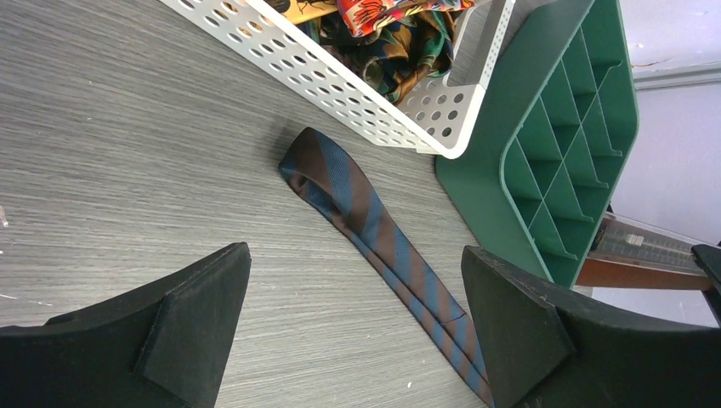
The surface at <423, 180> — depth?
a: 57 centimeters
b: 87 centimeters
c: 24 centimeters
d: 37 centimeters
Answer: d
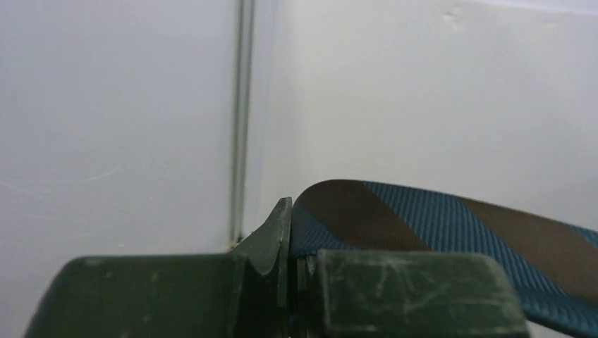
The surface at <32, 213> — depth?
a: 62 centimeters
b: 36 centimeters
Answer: b
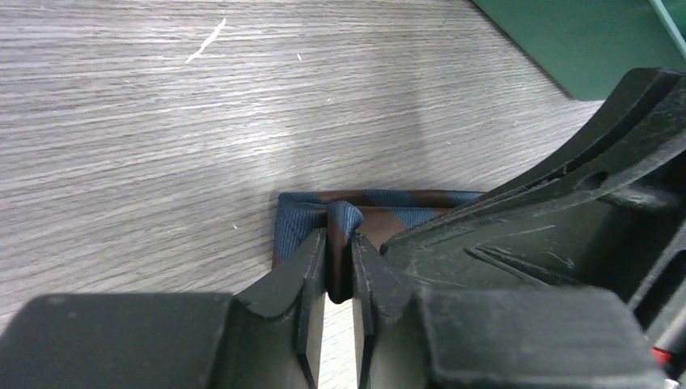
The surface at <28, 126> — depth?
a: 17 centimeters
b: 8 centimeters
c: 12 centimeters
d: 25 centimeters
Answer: c
